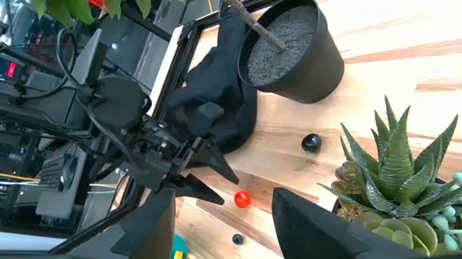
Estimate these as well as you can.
Which way in the image should the red cherry at (241, 197) be dragged so it ends up nearer the small dark ball at (311, 143), right or left?
right

Knock the red cherry at (241, 197) into the small dark ball at (311, 143): which way does the small dark ball at (311, 143) go on camera, right or left?
right

Measuring in pixels up from the bottom edge of the photo, is the small dark ball at (311, 143) at a greater height than the red cherry at (241, 197)?
yes

